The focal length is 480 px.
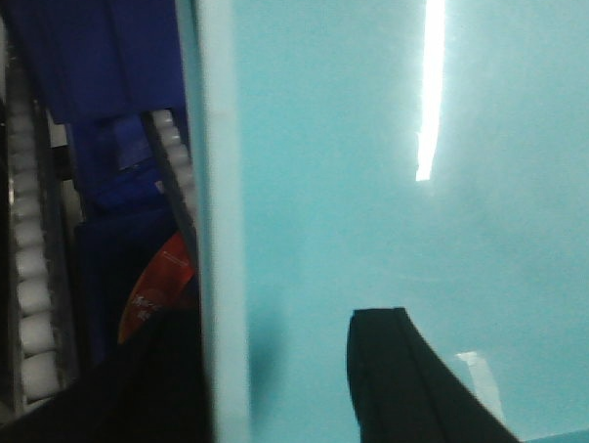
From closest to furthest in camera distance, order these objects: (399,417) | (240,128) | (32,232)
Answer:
(399,417)
(240,128)
(32,232)

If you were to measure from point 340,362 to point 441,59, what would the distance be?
0.378ft

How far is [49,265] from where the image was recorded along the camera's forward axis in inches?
17.48

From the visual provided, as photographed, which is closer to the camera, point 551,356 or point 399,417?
point 399,417

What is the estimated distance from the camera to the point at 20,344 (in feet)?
1.252

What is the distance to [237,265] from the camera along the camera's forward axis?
90 millimetres

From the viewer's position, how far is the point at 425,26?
16.6 centimetres

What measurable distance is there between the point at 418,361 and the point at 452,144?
10.9cm

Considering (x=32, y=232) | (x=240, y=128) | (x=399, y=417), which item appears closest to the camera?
(x=399, y=417)

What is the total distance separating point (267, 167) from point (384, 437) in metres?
0.112

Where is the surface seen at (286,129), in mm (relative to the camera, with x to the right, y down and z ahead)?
(-3, -32, 169)

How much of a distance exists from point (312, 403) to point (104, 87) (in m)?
0.496

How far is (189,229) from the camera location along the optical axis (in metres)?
0.480

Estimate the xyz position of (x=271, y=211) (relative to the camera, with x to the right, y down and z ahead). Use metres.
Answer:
(-0.008, -0.003, 0.172)

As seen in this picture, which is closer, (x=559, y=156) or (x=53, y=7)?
(x=559, y=156)

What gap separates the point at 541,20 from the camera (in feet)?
0.584

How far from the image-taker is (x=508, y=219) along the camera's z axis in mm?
189

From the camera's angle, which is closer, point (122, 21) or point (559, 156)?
point (559, 156)

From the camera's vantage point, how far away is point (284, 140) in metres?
0.170

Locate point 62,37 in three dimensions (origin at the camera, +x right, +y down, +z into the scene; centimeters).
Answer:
(-24.6, -19.5, 49.9)

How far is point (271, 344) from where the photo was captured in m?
0.175

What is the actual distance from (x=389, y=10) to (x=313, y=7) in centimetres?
2.6

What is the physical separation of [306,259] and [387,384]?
0.093 m
